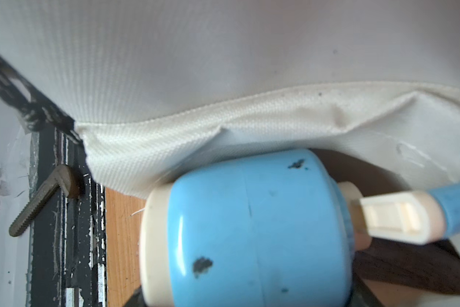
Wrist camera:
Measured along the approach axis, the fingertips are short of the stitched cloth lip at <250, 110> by 0.8 cm.
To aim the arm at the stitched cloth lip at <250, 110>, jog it 0.1 cm to the left and 6.3 cm up.
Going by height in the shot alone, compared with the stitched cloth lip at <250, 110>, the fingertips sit lower.
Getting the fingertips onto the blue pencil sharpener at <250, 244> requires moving 0.1 cm to the left, 3.1 cm up and 1.0 cm back.
